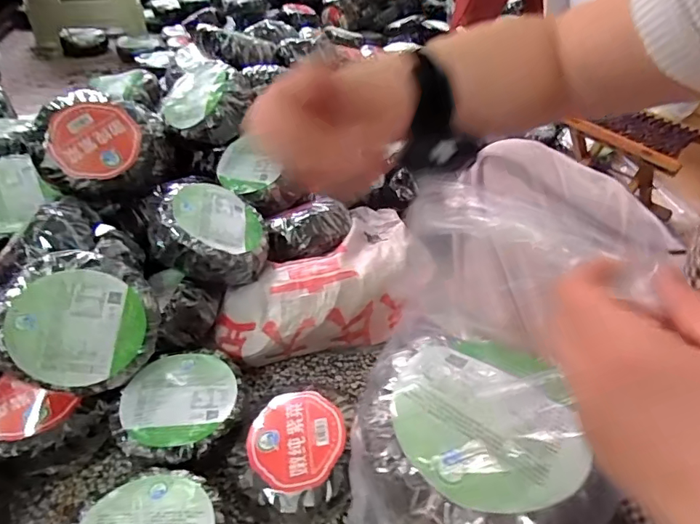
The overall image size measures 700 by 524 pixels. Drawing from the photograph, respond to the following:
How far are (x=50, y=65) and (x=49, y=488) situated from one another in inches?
66.88

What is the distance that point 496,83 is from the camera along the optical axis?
0.402 metres

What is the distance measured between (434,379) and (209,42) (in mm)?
1058

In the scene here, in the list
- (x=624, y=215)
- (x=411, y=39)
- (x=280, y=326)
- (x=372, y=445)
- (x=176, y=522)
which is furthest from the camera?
(x=411, y=39)

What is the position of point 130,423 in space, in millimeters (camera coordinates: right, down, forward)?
(-294, 218, 680)

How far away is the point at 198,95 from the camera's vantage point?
3.240 ft

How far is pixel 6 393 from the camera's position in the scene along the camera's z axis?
0.714 meters

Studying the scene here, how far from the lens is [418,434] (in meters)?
0.347

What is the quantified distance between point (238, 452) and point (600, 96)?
59.9 cm

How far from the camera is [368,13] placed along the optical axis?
2.114m

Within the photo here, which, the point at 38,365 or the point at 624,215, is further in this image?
the point at 38,365

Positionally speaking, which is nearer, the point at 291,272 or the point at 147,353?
the point at 147,353

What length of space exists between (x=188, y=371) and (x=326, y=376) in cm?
23.1

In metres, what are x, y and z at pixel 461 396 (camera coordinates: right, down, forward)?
(0.088, 0.106, 0.372)

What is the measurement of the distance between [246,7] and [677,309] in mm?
2091

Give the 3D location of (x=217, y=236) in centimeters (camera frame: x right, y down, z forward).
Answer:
(-21.1, -4.0, 80.1)

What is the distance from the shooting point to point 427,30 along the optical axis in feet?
7.417

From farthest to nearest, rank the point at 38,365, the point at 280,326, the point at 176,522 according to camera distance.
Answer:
1. the point at 280,326
2. the point at 38,365
3. the point at 176,522

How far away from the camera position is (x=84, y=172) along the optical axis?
848mm

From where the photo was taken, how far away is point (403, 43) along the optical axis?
2033 mm

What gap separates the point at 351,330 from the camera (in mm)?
829

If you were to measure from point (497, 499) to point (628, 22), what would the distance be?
36.1 centimetres
